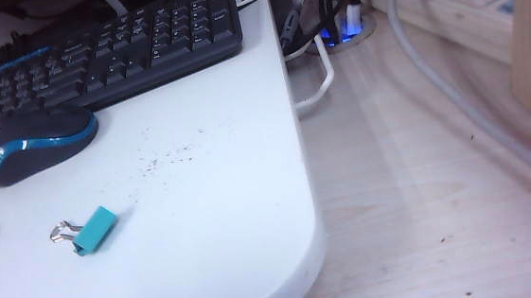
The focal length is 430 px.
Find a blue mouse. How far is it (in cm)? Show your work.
Pixel: (29, 143)
Endpoints: (20, 114), (46, 168)
Size in the image = √((46 - 20)² + (168 - 114)²) = 60 px
Real size ≈ 4.8 cm
Depth = focal length · real size / size in the image = 430 · 4.8 / 60 = 34.4 cm
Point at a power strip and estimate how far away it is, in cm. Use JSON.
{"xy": [479, 27], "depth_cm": 31.5}
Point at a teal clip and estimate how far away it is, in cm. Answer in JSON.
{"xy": [90, 235], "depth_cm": 23.6}
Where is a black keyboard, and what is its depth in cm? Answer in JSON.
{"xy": [181, 34], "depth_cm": 37.6}
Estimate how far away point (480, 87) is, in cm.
30.6
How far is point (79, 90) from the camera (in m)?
0.379
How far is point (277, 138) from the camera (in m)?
0.254
